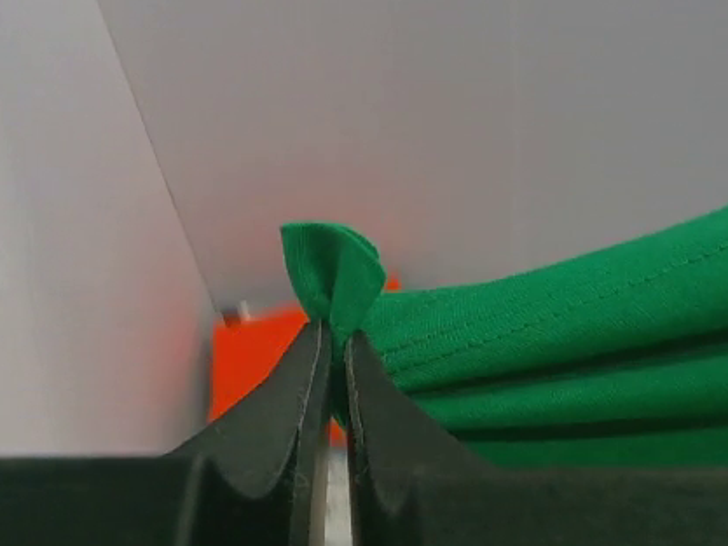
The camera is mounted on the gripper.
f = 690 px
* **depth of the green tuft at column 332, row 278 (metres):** 0.147
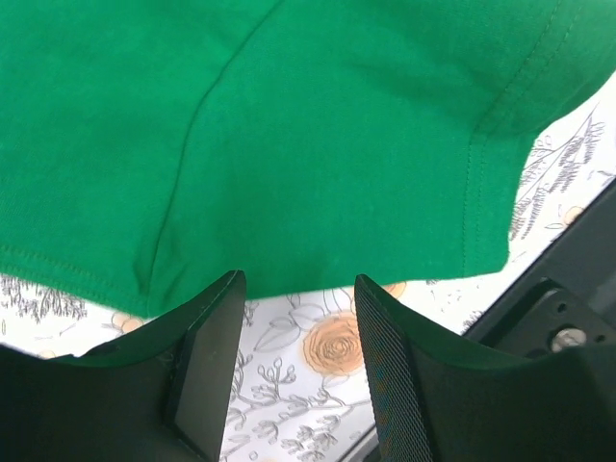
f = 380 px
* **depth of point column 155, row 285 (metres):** 0.169
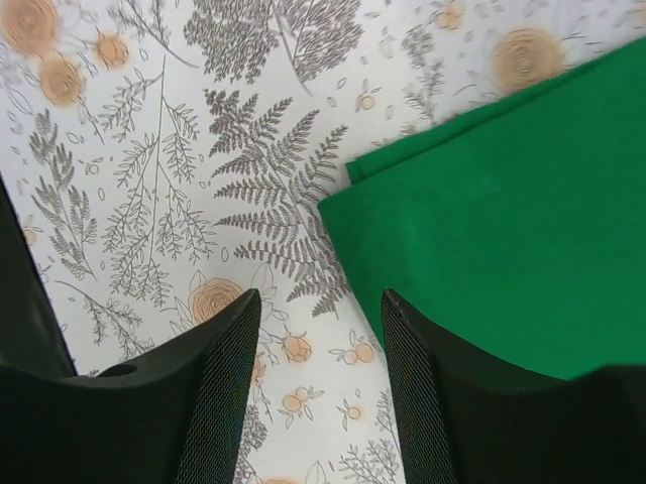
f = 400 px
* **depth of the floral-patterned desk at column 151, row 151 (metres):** 0.250
